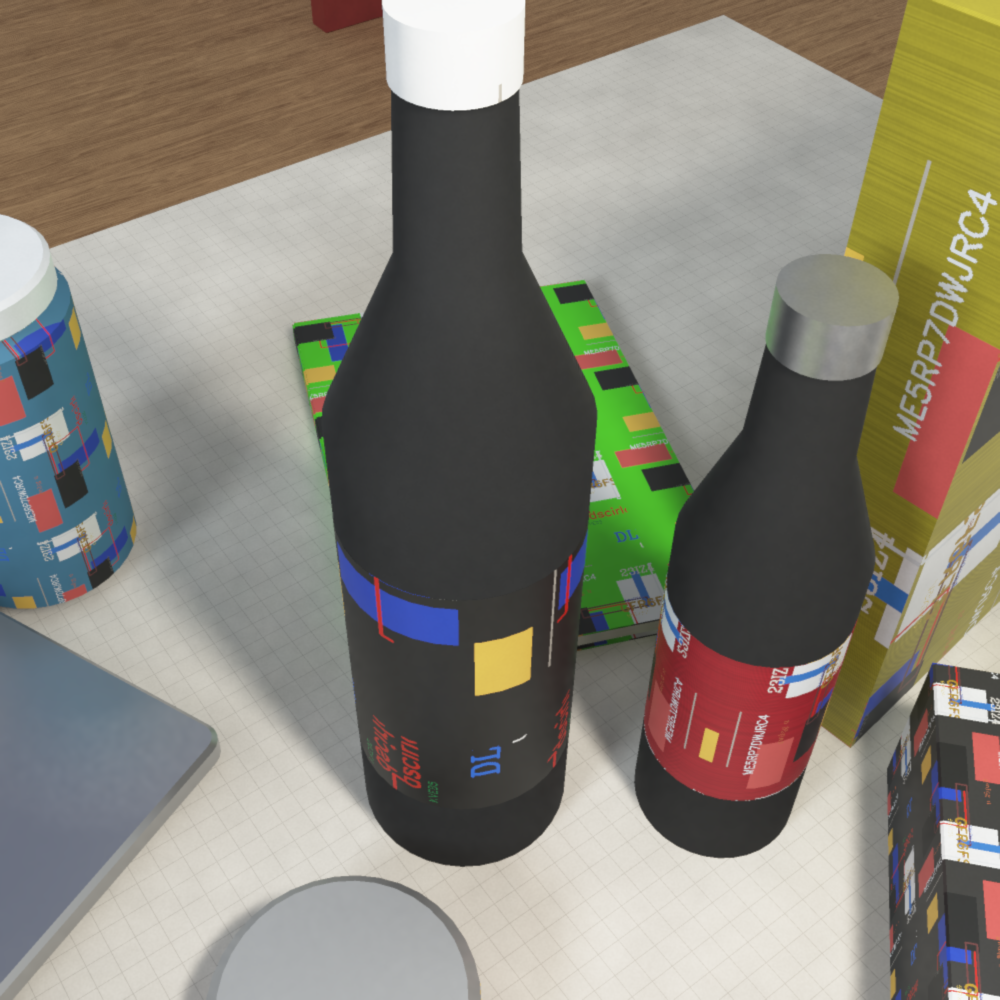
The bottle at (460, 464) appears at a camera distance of 0.31 m.
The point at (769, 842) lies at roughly 0.46 m from the camera.
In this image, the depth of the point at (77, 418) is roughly 0.48 m.
